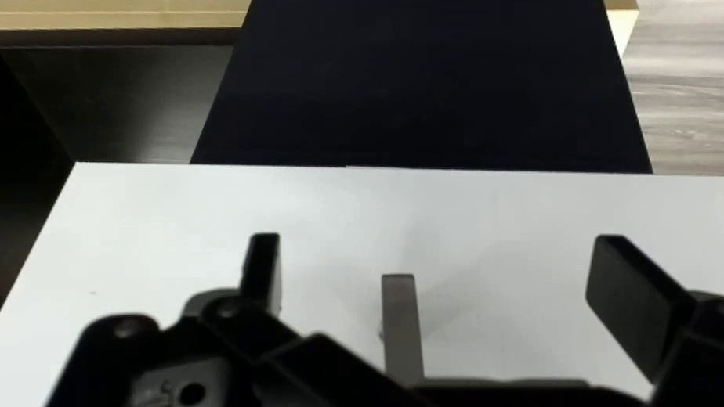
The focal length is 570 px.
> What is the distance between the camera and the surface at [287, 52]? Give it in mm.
479 mm.
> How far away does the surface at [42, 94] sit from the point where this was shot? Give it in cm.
73.7 cm.
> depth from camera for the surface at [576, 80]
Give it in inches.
17.6 in.
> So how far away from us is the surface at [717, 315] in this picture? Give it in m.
0.120 m.
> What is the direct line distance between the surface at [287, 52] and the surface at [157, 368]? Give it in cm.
40.8 cm.
